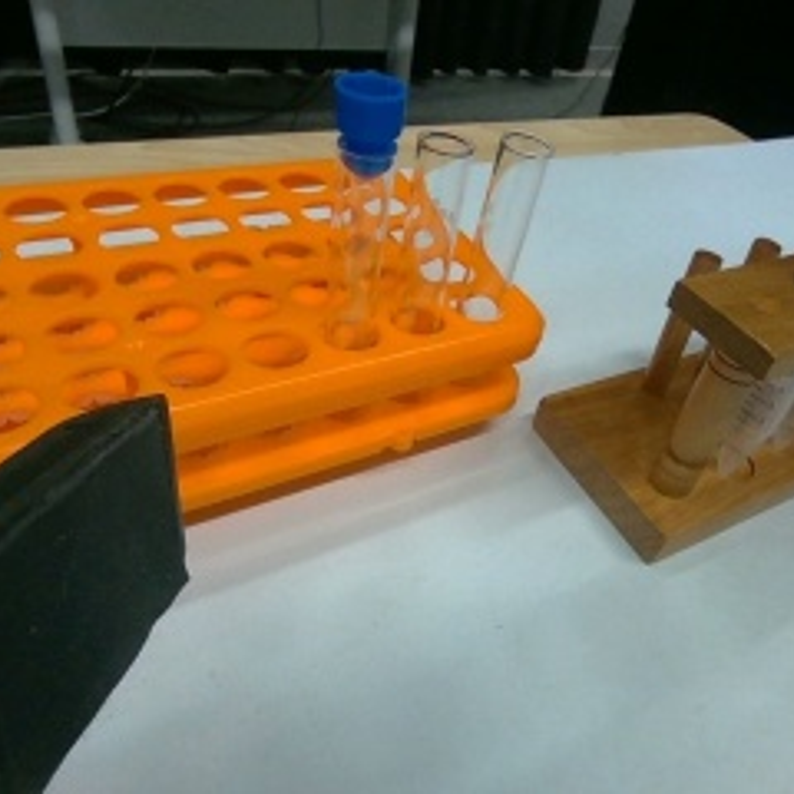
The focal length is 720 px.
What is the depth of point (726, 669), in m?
0.204
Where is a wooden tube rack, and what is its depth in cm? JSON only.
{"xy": [772, 332], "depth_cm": 18.0}
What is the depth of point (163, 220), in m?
0.236
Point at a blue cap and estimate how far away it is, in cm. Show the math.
Location: (372, 90)
Edges: (339, 124), (401, 124)
Apparent size = 401 - 339 = 62 px
Real size ≈ 1.4 cm
Depth = focal length · real size / apparent size = 720 · 1.4 / 62 = 16.3 cm
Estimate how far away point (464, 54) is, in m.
2.294
